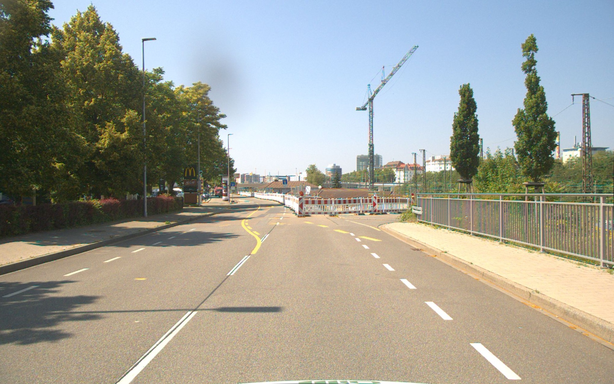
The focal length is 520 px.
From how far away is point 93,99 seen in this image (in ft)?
92.3

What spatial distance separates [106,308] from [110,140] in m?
21.3

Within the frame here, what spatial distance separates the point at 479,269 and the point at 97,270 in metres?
7.73

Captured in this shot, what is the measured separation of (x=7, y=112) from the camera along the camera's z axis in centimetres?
1657

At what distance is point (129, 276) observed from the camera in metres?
9.88

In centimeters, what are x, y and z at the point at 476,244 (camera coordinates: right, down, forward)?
(436, 140, 1370)

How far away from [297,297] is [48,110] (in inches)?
540

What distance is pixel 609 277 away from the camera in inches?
329

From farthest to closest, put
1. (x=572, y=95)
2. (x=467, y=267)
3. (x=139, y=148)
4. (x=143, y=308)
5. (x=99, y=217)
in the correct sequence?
(x=572, y=95)
(x=139, y=148)
(x=99, y=217)
(x=467, y=267)
(x=143, y=308)

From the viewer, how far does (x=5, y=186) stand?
61.7 ft

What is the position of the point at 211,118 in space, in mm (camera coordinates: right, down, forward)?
(-12083, -8070, 61975)

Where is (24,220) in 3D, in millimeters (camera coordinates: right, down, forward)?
(-9528, 1001, 17109)

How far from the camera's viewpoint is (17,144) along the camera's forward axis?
57.8 feet

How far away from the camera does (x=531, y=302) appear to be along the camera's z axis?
7.37 metres

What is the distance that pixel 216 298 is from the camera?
24.9 ft

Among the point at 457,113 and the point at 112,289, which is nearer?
the point at 112,289

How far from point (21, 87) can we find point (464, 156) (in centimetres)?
1786

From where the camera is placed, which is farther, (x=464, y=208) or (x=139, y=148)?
(x=139, y=148)

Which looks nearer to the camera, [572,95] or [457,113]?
[457,113]

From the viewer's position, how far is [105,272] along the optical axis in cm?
1046

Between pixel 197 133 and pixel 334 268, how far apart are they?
160 ft

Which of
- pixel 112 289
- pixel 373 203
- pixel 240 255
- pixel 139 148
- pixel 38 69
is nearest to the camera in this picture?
pixel 112 289

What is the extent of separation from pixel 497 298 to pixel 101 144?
23.8 meters
